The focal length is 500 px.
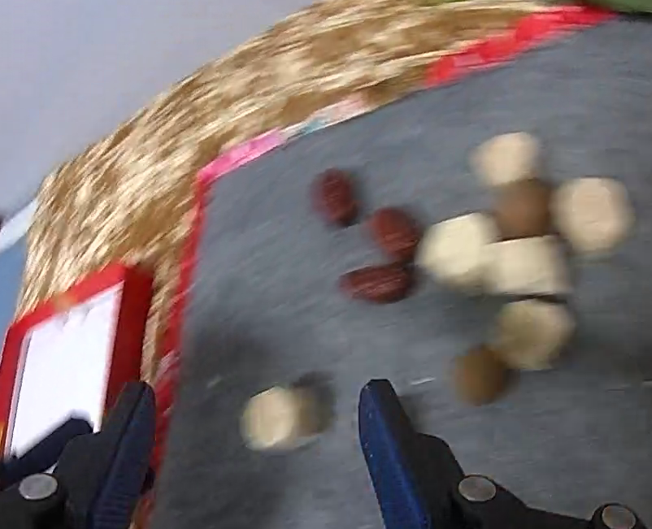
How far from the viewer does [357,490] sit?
0.194 meters

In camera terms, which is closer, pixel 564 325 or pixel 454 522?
pixel 454 522

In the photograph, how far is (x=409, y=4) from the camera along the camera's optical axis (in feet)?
0.891

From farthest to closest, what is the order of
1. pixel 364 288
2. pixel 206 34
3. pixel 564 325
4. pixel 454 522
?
pixel 206 34 → pixel 364 288 → pixel 564 325 → pixel 454 522

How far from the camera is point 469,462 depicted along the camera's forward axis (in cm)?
17.2

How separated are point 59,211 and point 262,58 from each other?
12.76 inches

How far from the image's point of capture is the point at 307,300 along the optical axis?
0.245m

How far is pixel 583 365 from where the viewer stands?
161 millimetres

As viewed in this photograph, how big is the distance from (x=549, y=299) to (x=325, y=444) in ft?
0.371

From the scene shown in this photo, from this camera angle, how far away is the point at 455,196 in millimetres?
213

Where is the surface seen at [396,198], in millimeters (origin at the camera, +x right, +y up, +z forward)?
(33, 31, 232)

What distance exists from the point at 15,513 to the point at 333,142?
0.771 feet

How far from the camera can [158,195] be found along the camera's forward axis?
0.378 m

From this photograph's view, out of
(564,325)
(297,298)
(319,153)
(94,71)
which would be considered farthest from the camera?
(94,71)

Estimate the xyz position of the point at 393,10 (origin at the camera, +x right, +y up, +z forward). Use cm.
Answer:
(4.6, 15.5, 27.8)

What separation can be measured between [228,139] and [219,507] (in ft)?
0.784

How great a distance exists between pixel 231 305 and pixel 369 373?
97 millimetres

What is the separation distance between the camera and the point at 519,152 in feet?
0.609

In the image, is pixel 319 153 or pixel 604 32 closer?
pixel 604 32

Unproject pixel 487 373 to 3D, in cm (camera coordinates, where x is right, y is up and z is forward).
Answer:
(5.8, -3.8, 16.9)

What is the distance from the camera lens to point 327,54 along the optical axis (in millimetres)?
301

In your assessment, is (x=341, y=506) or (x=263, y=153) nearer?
(x=341, y=506)

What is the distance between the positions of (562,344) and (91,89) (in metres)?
0.471
